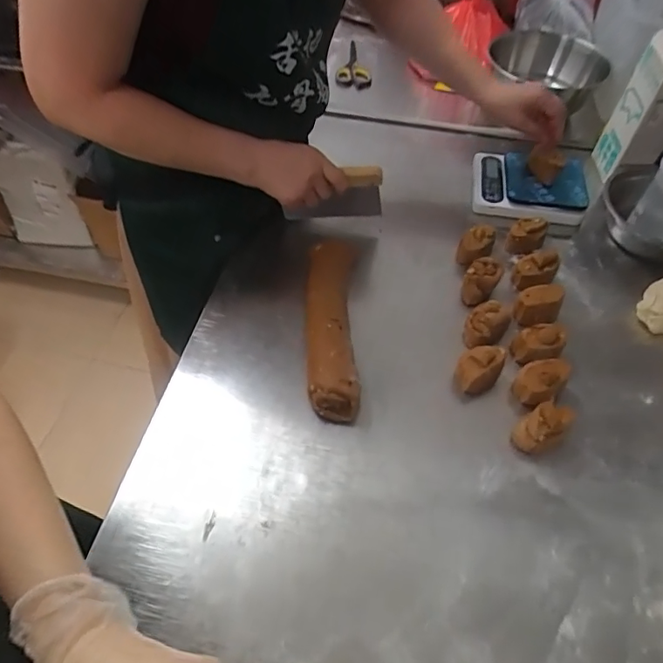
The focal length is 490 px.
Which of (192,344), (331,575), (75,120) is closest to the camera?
(331,575)

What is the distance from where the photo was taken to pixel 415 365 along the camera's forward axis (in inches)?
34.07

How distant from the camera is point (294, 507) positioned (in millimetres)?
520

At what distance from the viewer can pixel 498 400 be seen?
606 mm

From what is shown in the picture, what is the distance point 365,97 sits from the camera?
983 millimetres

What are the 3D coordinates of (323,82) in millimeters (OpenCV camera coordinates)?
(-11, -338, 671)

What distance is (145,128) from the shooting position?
1.802 ft

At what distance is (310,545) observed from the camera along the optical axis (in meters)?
0.50

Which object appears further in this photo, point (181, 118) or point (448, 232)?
point (448, 232)

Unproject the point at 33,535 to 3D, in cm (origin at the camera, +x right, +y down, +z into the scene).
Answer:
(-17.7, 12.1, 29.4)

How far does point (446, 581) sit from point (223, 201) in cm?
51.0

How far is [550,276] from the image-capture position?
0.68m

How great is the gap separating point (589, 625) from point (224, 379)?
17.96 inches

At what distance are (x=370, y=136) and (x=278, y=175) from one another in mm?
396

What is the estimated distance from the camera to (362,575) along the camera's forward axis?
1.587ft

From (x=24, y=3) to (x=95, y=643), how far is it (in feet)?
1.77

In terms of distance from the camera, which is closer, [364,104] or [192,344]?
[192,344]

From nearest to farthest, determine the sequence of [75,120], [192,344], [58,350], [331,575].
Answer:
[331,575], [75,120], [192,344], [58,350]

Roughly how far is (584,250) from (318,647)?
2.260 ft

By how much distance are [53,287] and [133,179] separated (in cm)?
126.6

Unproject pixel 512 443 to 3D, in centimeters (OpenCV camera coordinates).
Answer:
(20.8, 12.9, 56.9)

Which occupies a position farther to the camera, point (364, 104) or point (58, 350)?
point (58, 350)

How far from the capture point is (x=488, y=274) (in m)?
0.67
